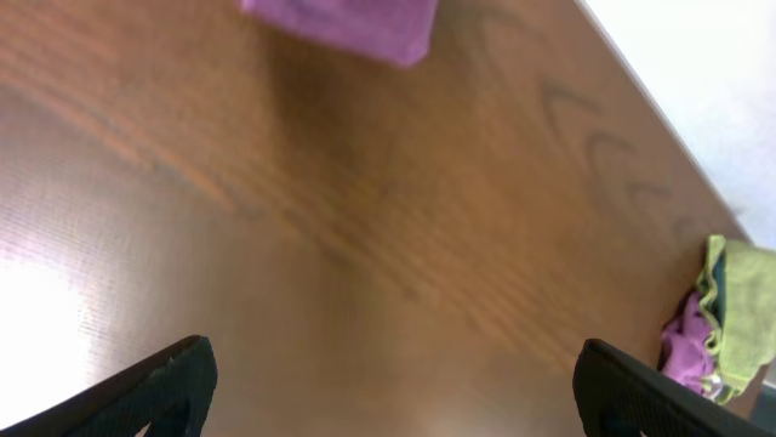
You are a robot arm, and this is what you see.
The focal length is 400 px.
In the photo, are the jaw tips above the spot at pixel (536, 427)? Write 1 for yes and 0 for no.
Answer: 1
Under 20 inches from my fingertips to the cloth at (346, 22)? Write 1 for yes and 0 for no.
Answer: 1
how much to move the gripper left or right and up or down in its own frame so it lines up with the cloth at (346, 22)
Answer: left 1.2 inches; up 3.0 inches
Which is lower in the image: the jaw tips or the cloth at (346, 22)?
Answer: the jaw tips
